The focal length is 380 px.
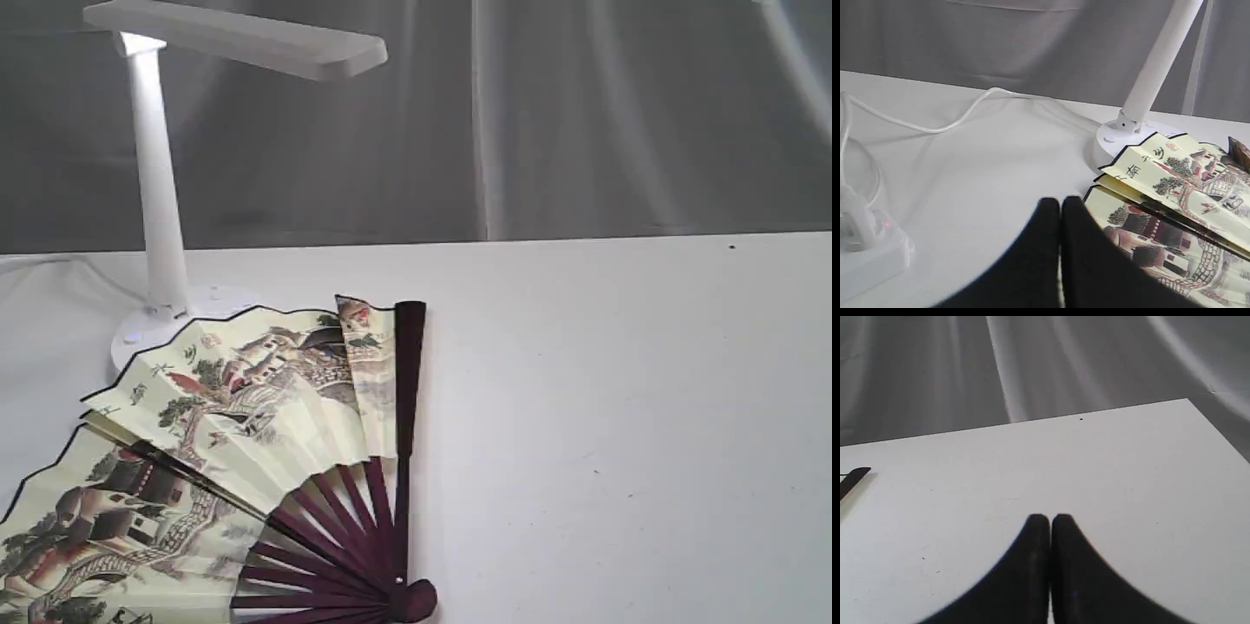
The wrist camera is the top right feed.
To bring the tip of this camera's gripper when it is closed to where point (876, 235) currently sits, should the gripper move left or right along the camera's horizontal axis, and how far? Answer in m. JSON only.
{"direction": "left", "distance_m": 0.138}

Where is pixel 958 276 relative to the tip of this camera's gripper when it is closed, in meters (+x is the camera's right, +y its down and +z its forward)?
(-0.078, 0.081, 0.215)

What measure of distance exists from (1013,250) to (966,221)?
0.32 metres

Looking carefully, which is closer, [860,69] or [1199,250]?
[1199,250]

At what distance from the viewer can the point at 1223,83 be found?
126.1 cm

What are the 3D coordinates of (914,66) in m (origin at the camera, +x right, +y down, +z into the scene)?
(-0.424, -0.284, 1.259)

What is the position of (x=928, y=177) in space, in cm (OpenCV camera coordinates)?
(-13.3, 2.6, 44.8)

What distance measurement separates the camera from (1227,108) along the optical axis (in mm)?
1299

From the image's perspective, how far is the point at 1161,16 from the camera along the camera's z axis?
3.637 ft

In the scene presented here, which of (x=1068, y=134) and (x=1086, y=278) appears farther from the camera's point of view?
(x=1068, y=134)

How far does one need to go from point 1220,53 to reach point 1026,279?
1.32 metres

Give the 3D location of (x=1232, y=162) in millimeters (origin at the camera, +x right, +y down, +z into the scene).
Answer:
(254, 12, 518)

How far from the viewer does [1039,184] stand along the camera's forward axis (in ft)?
1.51

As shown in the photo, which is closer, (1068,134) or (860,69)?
(1068,134)

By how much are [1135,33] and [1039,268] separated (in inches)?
46.29

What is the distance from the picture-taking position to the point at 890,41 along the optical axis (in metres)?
1.21

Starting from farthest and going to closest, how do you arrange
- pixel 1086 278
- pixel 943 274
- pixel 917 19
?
pixel 917 19
pixel 943 274
pixel 1086 278

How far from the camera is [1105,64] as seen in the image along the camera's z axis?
1217mm

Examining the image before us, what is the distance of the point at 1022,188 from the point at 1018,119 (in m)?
0.17

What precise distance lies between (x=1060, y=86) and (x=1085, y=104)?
24.53 inches

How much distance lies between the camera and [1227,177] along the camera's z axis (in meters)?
0.46

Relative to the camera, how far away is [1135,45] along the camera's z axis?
116.7 centimetres

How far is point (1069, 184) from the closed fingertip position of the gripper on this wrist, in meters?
0.34

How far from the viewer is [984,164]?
48.3 cm

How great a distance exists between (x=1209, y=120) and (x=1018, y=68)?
0.75 m

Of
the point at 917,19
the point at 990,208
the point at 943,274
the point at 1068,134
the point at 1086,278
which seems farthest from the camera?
the point at 917,19

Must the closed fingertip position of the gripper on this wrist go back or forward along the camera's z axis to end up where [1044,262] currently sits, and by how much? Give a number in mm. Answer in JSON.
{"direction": "back", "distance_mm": 44}
